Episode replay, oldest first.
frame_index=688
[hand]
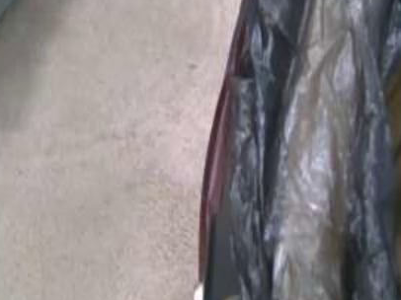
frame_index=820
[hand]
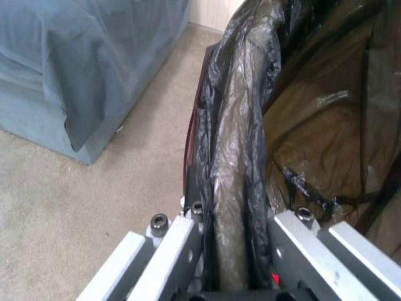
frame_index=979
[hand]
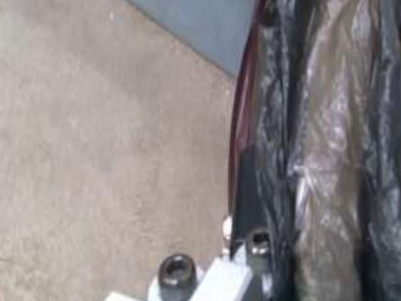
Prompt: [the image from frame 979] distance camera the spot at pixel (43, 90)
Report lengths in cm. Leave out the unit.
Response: 62.6

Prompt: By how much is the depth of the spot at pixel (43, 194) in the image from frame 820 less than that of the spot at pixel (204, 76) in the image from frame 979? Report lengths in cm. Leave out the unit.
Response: 20.2

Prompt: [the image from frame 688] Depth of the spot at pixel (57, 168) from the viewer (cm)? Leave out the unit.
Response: 54.8

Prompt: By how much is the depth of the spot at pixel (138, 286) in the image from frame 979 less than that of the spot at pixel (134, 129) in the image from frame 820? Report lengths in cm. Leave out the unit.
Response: 12.0

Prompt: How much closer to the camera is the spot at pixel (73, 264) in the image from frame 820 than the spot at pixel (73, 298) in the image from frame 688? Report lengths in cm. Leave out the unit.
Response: 8.4

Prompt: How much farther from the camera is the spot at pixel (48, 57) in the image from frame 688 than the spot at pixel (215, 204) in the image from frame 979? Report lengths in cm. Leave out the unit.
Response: 9.7

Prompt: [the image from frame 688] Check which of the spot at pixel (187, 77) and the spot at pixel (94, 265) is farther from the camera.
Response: spot at pixel (187, 77)

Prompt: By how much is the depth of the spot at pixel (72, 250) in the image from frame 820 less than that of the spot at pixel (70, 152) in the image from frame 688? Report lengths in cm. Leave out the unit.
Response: 15.9

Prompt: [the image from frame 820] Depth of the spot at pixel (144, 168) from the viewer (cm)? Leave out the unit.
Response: 52.6

